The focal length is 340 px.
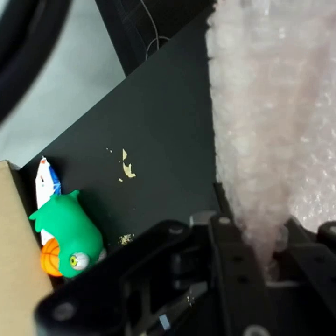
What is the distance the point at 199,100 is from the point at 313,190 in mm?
148

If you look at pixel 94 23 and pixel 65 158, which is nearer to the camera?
pixel 65 158

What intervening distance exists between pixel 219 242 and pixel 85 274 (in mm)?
41

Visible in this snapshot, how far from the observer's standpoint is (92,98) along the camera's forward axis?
4.318 feet

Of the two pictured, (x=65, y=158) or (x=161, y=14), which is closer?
(x=65, y=158)

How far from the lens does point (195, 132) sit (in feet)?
1.25

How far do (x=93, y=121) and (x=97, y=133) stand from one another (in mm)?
19

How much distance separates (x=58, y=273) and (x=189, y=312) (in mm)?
490

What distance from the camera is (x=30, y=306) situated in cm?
56.9

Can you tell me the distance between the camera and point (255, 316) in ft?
0.24

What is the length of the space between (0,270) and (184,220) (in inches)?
13.86

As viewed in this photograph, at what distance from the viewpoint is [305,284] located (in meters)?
0.09

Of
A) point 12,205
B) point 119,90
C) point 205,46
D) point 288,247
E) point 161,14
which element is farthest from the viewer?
point 161,14

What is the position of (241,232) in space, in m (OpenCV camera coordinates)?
(0.026, 0.023, 0.122)

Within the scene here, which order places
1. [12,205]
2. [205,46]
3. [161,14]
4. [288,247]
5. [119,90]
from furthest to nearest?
[161,14] > [12,205] > [119,90] > [205,46] > [288,247]

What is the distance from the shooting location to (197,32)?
1.159 feet

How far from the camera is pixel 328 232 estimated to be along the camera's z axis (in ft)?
0.39

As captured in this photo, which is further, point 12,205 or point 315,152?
point 12,205

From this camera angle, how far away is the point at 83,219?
503mm

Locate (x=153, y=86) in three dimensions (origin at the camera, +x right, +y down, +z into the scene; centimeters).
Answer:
(-1.7, -9.6, 40.4)

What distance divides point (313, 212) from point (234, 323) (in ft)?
0.87

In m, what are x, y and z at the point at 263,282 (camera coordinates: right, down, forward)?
(0.025, 0.030, 0.088)

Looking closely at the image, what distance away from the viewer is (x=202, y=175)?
1.266 feet
